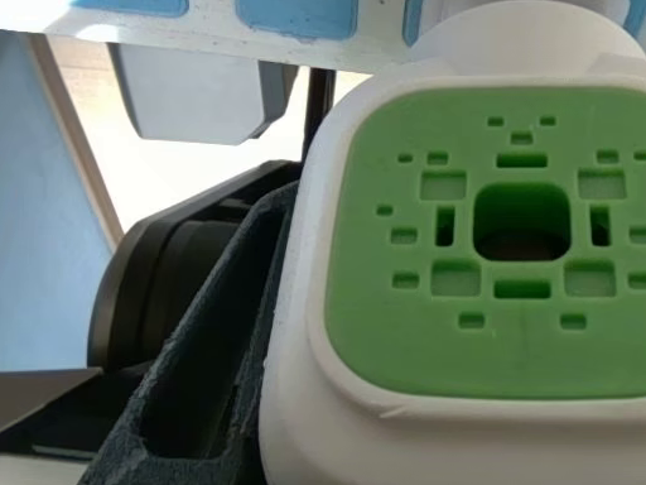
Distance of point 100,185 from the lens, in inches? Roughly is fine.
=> 60 inches
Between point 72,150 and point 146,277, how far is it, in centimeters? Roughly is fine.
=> 107 centimeters
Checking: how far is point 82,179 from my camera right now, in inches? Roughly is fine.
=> 57 inches
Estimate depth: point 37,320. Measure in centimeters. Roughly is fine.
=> 135 centimeters
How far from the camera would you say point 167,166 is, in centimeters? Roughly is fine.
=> 151 centimeters
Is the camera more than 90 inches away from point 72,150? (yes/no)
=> no
